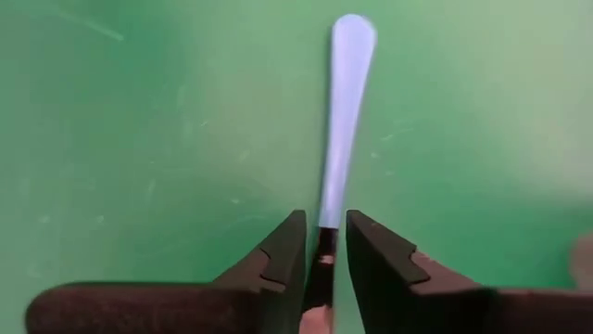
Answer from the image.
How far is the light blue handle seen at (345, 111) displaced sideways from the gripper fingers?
Right 0.5 inches.
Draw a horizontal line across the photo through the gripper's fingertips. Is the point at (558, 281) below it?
Yes.
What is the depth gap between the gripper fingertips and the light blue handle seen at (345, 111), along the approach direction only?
1.8 inches.
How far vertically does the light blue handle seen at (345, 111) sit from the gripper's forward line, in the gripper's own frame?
Up 1.2 inches.
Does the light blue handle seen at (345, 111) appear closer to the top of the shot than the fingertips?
Yes.
